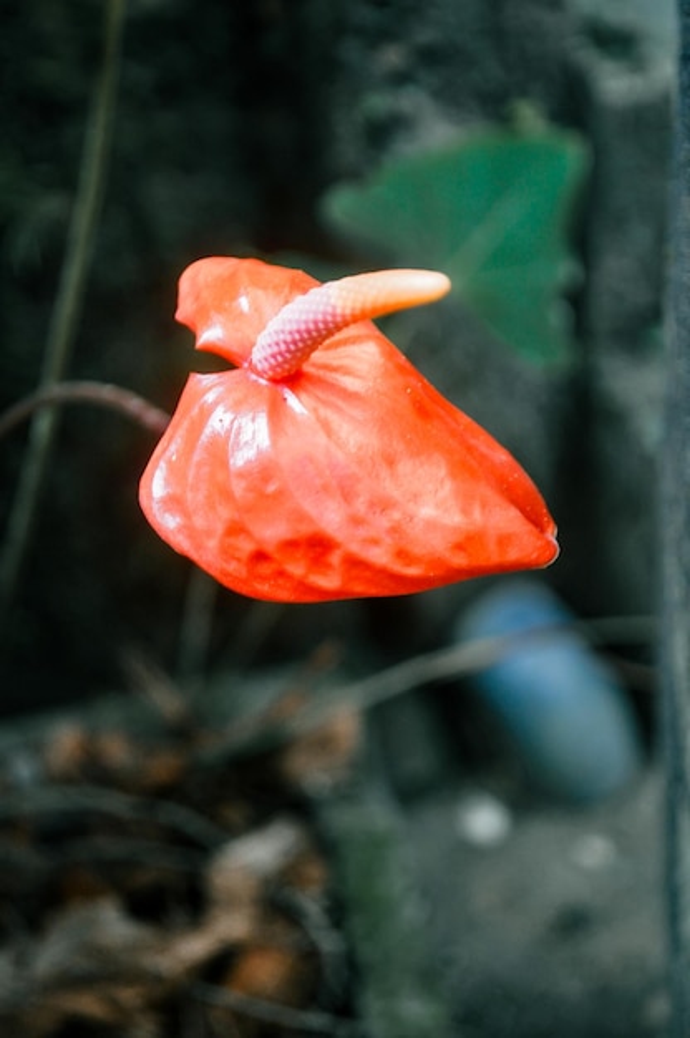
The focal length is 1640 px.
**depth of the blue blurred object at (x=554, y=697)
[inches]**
29.0 in.

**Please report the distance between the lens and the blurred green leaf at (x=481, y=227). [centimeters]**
59.0 cm.

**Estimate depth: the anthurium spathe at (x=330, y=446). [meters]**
0.357 m.

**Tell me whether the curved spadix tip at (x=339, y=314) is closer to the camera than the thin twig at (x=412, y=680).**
Yes.

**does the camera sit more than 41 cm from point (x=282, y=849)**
Yes.

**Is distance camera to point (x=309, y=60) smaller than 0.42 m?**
No.

